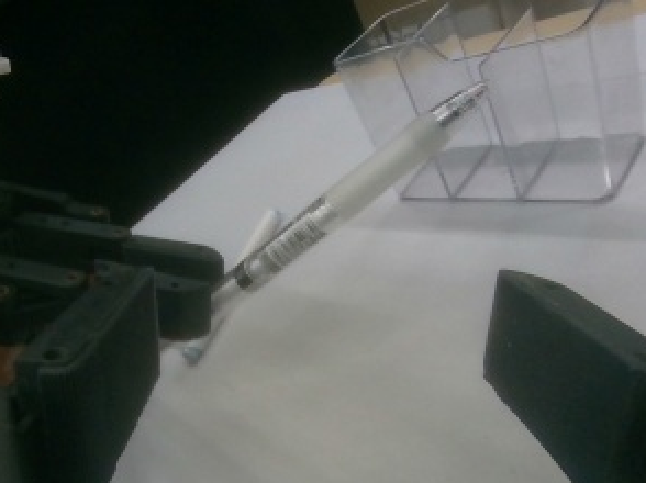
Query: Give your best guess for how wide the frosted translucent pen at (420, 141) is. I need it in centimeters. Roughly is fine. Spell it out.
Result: One centimetre.
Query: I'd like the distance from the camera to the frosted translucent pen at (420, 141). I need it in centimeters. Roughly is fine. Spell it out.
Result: Fourteen centimetres.
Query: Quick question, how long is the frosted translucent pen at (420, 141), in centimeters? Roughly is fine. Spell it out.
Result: Eleven centimetres.
